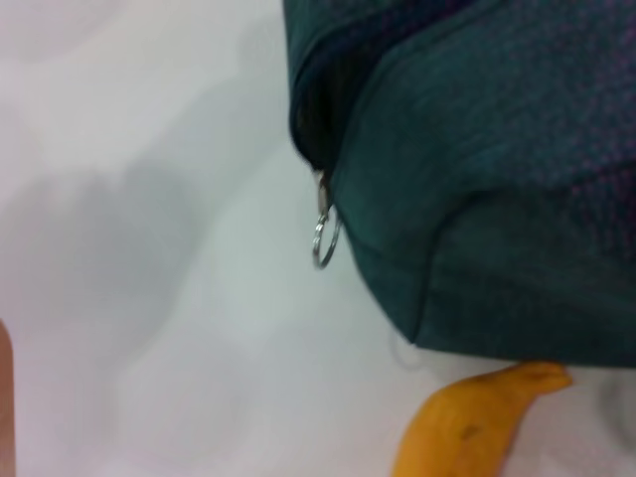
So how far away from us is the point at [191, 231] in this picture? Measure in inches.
13.0 inches.
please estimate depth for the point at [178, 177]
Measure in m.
0.352 metres.
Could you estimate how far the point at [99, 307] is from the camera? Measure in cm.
31.6 centimetres.
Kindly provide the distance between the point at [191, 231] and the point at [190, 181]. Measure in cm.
3.4 centimetres.
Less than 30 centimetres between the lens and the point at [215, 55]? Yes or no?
No.
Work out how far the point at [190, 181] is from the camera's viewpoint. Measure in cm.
34.9 centimetres.
